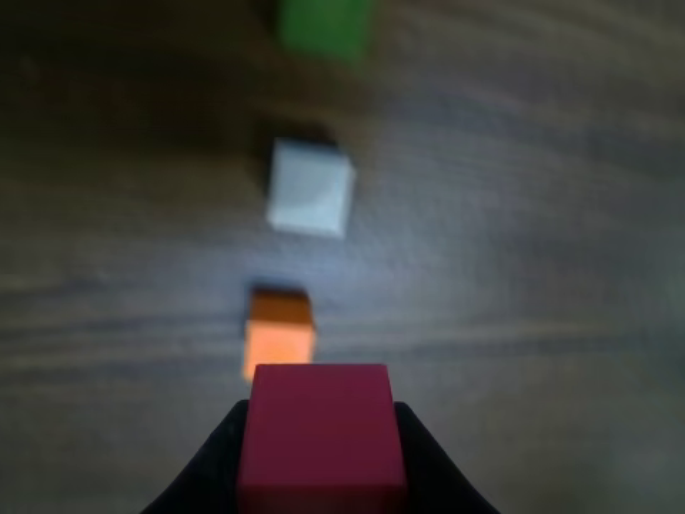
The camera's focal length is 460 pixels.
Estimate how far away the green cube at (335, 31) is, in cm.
14.2
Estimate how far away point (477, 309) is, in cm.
21.4
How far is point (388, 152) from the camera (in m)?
0.183
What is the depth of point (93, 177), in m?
0.173
